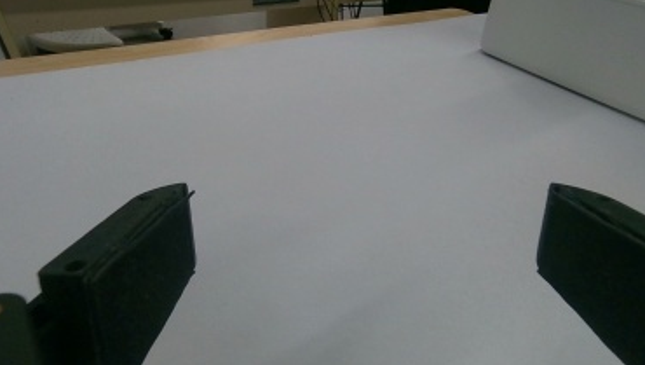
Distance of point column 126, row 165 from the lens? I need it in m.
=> Approximately 0.24 meters
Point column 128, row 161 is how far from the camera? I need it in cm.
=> Approximately 24 centimeters
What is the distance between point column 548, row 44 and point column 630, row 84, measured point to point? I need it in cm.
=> Approximately 8 centimeters
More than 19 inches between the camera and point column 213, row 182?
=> No
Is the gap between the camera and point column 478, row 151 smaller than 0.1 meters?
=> No
